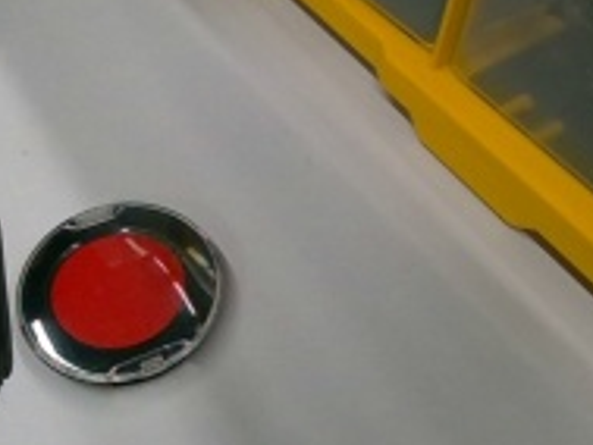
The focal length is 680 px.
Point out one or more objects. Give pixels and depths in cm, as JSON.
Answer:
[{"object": "disc", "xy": [120, 289], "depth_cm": 20.7}]

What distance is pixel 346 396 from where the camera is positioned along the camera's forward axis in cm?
20.0

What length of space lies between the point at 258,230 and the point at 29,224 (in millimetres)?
77

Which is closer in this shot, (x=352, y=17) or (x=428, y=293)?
(x=428, y=293)

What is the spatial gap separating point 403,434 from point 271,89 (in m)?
0.142

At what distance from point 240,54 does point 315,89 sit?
0.119 feet

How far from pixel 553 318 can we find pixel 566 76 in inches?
2.97

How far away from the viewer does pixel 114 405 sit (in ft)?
0.633

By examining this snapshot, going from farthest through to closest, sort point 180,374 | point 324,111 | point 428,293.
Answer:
point 324,111 > point 428,293 > point 180,374

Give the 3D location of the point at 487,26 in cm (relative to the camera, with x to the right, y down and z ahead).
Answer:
(6.3, -6.5, 22.5)

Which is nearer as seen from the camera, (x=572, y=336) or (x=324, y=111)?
(x=572, y=336)

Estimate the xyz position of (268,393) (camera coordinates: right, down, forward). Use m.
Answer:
(-0.008, 0.049, 0.199)

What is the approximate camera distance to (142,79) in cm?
26.9

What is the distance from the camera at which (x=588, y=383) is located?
0.207 metres

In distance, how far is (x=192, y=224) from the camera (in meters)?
0.222

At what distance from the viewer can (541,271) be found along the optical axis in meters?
0.230

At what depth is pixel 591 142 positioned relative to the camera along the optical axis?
21.2 centimetres

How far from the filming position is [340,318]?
0.703ft
